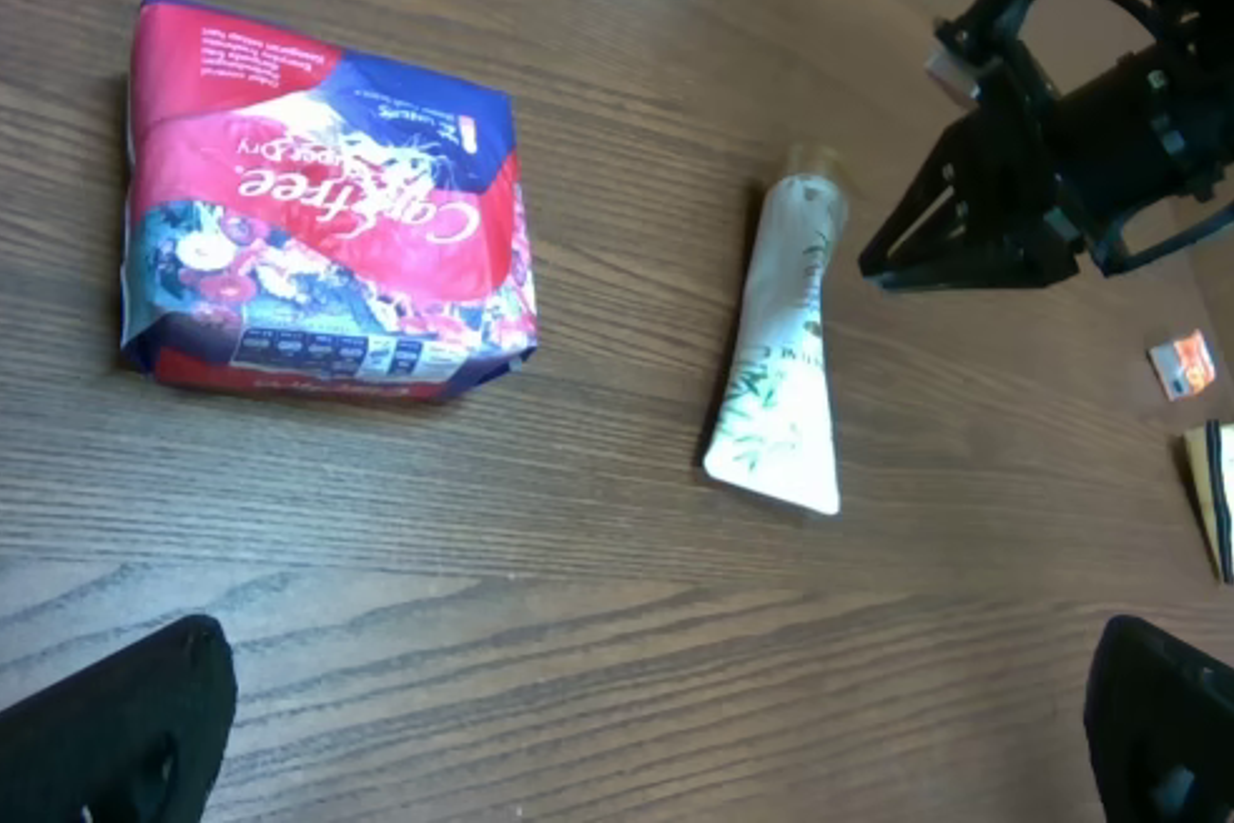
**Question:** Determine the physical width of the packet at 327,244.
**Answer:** Around 12.6 centimetres, I'd say.

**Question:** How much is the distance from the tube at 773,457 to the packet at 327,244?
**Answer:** Close to 23.2 centimetres.

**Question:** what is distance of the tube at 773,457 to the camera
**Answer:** The tube at 773,457 sits about 40.0 centimetres away.

